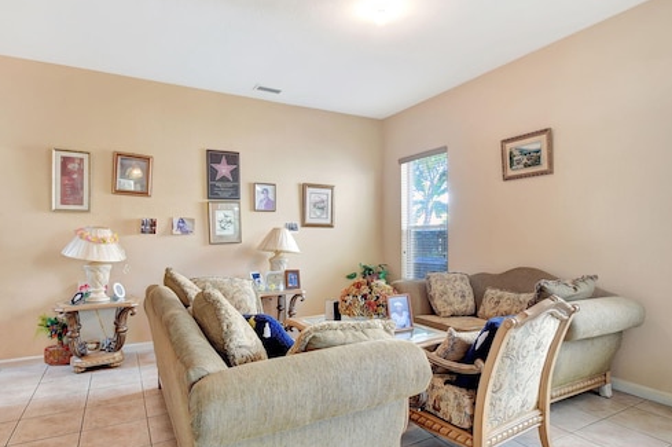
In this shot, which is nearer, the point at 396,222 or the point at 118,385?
the point at 118,385

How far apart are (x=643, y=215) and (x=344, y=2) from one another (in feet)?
8.84

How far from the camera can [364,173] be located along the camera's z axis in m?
5.53

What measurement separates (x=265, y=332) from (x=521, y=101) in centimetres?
324

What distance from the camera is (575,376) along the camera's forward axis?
2.73 metres

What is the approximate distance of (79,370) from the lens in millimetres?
3426

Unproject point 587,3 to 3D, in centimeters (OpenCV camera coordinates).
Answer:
(183, -160, 287)

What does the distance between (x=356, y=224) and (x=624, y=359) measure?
3254mm

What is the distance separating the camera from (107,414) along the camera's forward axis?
2.64 m

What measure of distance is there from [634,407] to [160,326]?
3218 mm

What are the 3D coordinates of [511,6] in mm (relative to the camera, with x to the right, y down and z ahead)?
(1274, -1575, 2848)

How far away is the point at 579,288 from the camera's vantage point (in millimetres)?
2930

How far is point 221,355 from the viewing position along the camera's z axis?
5.44ft

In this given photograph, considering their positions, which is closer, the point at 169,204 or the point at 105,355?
the point at 105,355

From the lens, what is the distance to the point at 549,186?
140 inches

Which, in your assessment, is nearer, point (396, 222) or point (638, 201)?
point (638, 201)

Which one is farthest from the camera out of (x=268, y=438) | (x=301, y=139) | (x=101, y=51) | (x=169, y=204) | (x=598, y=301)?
(x=301, y=139)

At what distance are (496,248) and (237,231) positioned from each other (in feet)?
9.42

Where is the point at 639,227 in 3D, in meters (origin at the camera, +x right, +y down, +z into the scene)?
(2.27, 0.03, 2.95)

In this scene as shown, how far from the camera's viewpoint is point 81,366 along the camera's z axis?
341 centimetres

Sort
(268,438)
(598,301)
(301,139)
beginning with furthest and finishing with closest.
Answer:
1. (301,139)
2. (598,301)
3. (268,438)

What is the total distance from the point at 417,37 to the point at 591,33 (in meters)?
1.41

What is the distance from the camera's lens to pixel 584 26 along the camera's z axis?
10.5 feet
